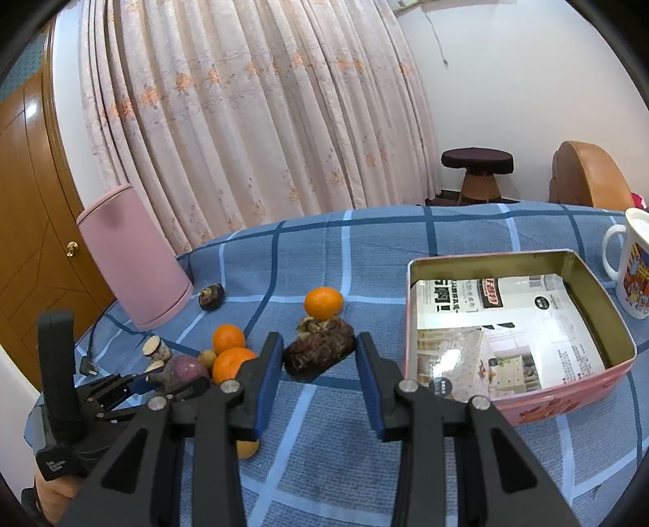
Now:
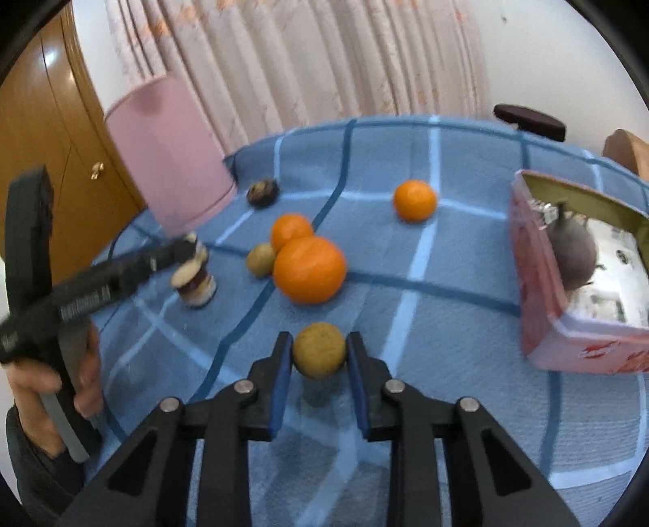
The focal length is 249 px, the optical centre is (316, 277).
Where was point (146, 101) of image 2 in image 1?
[110, 214]
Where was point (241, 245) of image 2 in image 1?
[194, 346]
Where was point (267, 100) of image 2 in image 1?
[223, 184]
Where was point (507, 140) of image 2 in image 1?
[414, 223]
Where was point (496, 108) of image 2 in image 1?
[443, 155]
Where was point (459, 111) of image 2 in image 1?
[408, 166]
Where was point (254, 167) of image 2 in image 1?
[205, 268]
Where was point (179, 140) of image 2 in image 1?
[140, 250]
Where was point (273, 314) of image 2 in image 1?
hidden
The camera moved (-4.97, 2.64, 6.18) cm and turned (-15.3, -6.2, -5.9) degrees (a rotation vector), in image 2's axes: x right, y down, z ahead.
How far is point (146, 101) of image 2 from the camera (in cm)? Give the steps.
In image 1: (110, 214)
Lens distortion: too large to triangulate
Estimated depth ~ 19.2 cm
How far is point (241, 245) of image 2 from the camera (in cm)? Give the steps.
In image 1: (194, 346)
Lens distortion: too large to triangulate
Estimated depth ~ 24.7 cm
